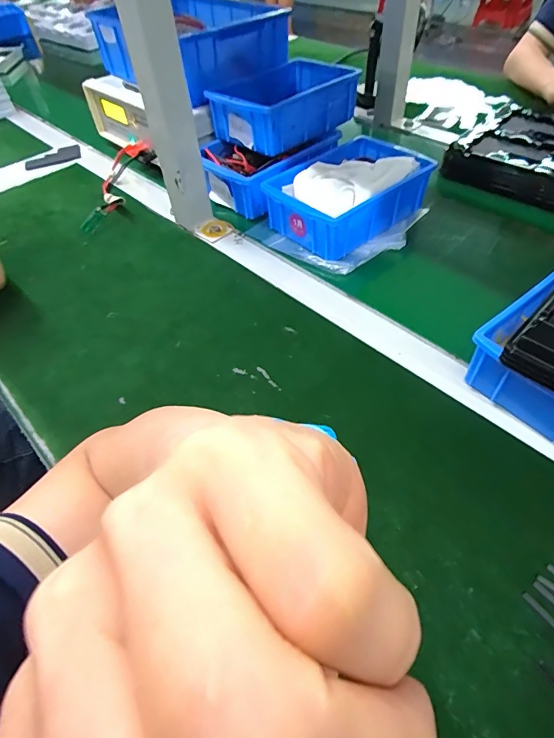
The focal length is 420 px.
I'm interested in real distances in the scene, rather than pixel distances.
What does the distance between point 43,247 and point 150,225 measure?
0.153 metres

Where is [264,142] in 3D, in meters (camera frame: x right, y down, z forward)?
(-0.017, -0.301, 0.558)

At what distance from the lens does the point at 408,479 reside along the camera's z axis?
0.343 m

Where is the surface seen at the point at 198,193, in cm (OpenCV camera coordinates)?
(-10.3, -23.1, 55.2)

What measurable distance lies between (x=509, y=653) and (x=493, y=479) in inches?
4.66

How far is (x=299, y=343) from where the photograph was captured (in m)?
0.444

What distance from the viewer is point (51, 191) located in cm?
66.3

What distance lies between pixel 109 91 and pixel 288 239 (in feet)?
1.381

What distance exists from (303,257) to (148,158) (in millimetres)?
339

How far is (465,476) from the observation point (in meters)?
0.339

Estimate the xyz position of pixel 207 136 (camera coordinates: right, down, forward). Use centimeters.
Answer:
(-10.4, -34.8, 62.7)

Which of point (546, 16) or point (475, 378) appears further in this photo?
point (546, 16)

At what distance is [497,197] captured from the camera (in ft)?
2.072

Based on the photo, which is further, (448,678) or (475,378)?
(475,378)

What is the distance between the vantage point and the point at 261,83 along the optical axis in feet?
2.109

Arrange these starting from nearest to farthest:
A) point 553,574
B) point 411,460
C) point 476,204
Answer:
point 553,574
point 411,460
point 476,204

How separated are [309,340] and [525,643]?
0.297 metres

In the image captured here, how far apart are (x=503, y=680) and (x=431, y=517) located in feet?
0.335

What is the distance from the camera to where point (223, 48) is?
0.577 meters

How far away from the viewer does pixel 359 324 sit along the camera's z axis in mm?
456

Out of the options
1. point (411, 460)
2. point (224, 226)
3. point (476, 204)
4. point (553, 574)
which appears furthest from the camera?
point (476, 204)

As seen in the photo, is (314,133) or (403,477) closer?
(403,477)

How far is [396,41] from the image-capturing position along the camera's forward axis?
0.671 m
